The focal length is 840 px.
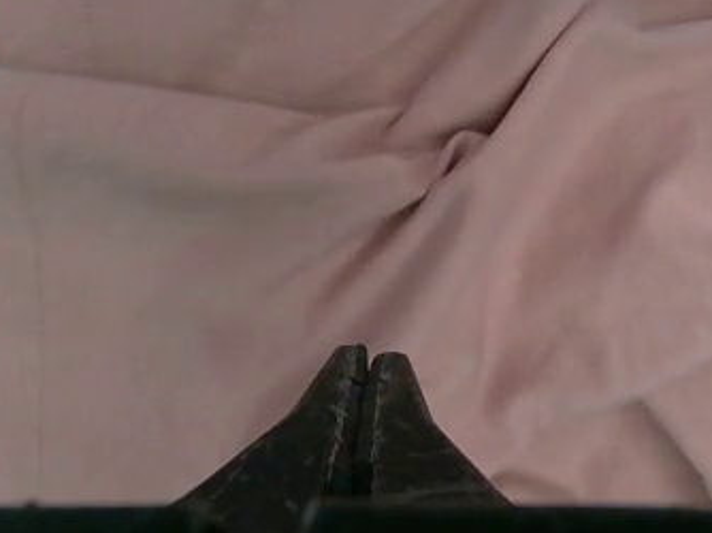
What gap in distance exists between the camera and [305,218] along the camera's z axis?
9.36 inches

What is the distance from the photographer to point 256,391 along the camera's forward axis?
0.260 metres

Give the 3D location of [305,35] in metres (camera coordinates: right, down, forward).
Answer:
(-0.013, -0.061, 0.221)

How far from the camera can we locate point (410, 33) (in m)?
0.218

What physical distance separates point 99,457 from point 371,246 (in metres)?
0.114

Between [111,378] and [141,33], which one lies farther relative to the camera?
[111,378]

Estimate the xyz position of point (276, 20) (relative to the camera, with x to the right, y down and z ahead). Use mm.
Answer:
(-21, -64, 221)

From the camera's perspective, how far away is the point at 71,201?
0.242 metres

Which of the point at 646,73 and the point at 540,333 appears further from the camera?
the point at 540,333

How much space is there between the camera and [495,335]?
0.246 metres

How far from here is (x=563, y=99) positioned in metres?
0.219

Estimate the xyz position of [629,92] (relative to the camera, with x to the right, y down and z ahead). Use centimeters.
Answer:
(7.2, -4.6, 21.8)

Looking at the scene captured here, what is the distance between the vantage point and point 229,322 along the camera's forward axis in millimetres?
252

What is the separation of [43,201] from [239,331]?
0.067m

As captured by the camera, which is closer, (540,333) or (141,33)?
(141,33)

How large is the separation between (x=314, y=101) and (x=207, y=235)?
1.95 inches

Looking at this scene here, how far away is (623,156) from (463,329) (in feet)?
0.220

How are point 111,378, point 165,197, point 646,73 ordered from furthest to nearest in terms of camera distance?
1. point 111,378
2. point 165,197
3. point 646,73

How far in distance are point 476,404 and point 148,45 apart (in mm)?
139

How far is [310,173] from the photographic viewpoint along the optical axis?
23.2 centimetres

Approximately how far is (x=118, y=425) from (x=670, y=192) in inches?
7.13

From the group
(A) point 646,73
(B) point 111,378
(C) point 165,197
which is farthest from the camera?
(B) point 111,378

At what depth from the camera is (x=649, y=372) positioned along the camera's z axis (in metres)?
0.242
